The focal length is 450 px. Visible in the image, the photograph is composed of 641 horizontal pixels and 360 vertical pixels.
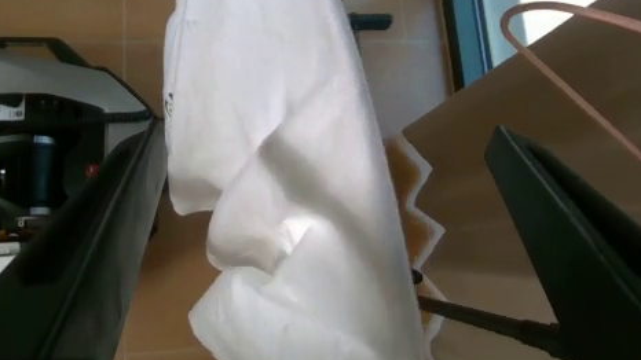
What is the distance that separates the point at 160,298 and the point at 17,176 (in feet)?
1.472

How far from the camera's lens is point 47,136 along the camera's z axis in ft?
2.898

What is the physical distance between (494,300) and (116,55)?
108.3 cm

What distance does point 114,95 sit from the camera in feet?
2.913

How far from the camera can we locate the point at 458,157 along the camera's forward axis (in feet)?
3.620

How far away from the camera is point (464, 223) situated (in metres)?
1.117

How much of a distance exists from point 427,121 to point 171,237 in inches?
28.29

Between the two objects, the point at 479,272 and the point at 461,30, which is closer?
the point at 479,272

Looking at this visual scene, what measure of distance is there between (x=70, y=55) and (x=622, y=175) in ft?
3.402

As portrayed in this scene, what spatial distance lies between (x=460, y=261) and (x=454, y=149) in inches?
10.73

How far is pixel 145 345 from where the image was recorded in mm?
1090

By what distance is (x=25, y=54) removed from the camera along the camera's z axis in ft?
2.933

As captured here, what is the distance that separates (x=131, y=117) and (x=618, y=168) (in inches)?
33.61

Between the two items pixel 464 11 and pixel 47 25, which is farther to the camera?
pixel 464 11

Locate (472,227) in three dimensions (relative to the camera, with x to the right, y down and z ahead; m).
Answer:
(0.364, 0.114, 1.104)

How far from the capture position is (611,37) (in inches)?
24.36

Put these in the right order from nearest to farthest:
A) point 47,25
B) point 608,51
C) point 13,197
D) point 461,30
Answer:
point 608,51 → point 13,197 → point 47,25 → point 461,30

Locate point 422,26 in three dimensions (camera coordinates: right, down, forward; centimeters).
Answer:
(30.8, -47.1, 135.3)

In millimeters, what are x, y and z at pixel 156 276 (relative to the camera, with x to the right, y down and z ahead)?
(-425, 247, 1113)

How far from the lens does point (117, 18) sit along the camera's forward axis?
3.751 feet

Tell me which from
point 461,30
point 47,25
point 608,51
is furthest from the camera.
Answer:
point 461,30

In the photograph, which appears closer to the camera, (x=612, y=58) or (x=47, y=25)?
(x=612, y=58)

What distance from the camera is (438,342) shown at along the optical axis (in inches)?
46.49
